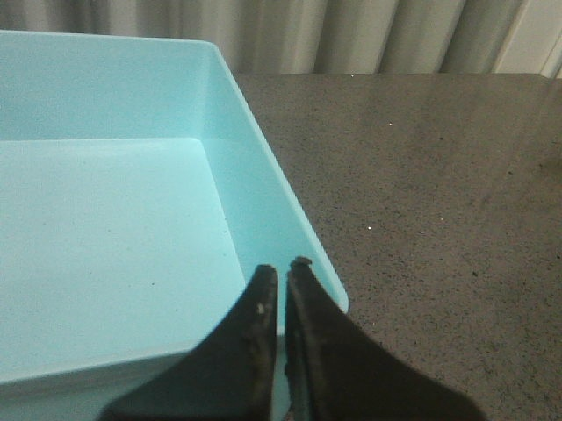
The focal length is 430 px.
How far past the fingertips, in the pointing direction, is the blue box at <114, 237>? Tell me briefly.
Looks like 19.0 cm.
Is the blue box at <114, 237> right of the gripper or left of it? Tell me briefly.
Left, I think.
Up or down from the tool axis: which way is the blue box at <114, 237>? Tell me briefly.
Move down.
